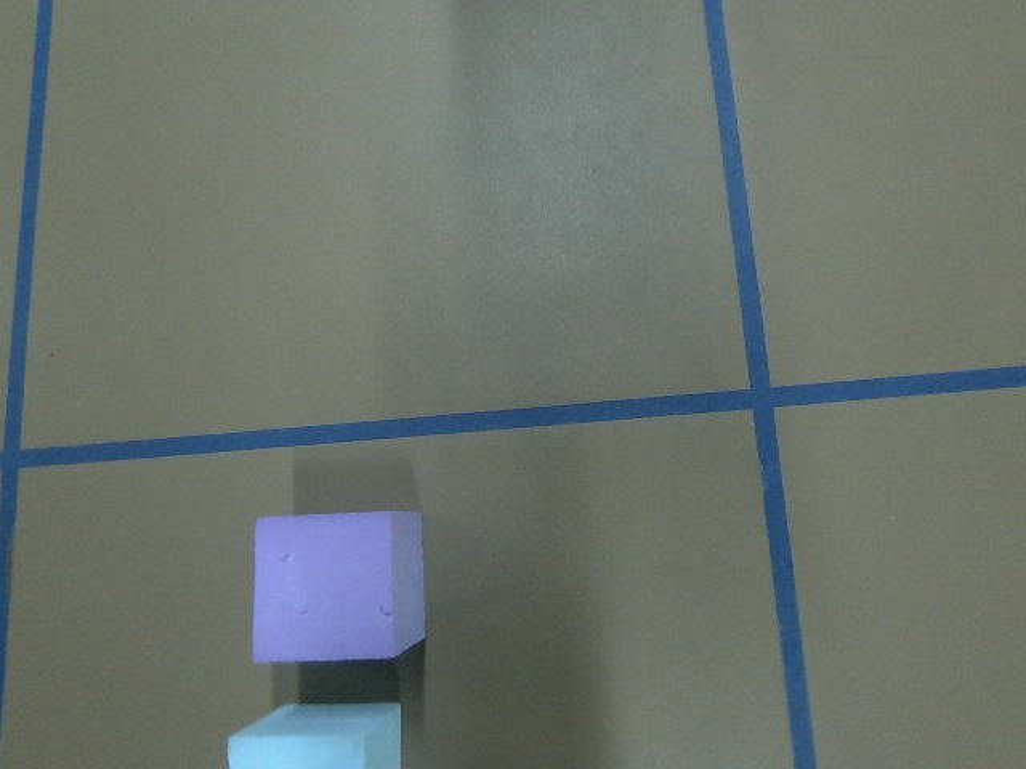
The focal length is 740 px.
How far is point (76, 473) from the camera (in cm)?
40.0
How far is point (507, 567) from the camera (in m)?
0.367
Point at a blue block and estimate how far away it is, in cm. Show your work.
Pixel: (300, 736)
Edge pixels: (231, 736), (399, 736)
Apparent span = 399 - 231 = 168 px
Real span ≈ 7.6 cm
Distance = focal length · real span / apparent span = 740 · 7.6 / 168 = 33.5 cm
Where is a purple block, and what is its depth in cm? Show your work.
Pixel: (340, 575)
Edge pixels: (255, 589), (422, 584)
Apparent span = √((422 - 255)² + (589 - 584)²) = 167 px
Real span ≈ 7.6 cm
Distance = focal length · real span / apparent span = 740 · 7.6 / 167 = 33.7 cm
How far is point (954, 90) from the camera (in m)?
0.387
